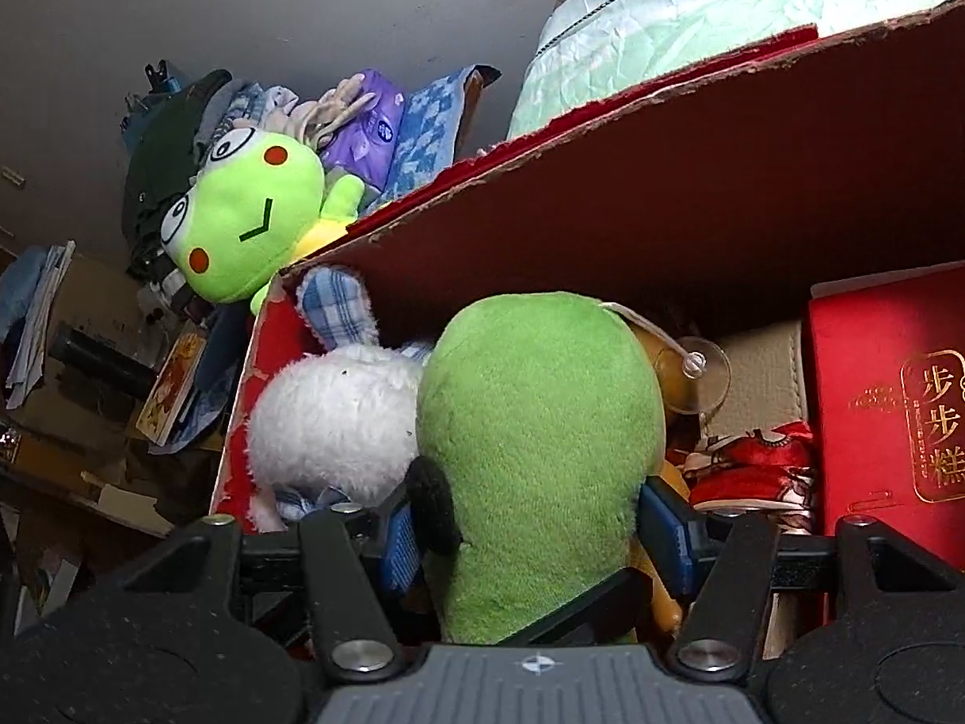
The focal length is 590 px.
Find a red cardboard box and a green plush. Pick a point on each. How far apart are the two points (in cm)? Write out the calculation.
Red cardboard box: pixel (750, 176), depth: about 17.0 cm
Green plush: pixel (539, 394), depth: about 12.8 cm
Offset in the image plane: about 9.0 cm
Depth offset = 17.0 - 12.8 = 4.2 cm
Straight-line distance = sqrt(offset in the image plane^2 + depth offset^2) = sqrt(9.0^2 + 4.2^2) = 9.9 cm
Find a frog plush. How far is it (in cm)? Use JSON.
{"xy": [257, 208], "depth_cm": 38.9}
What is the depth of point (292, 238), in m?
0.410
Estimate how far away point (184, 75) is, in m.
0.724
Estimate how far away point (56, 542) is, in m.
1.621
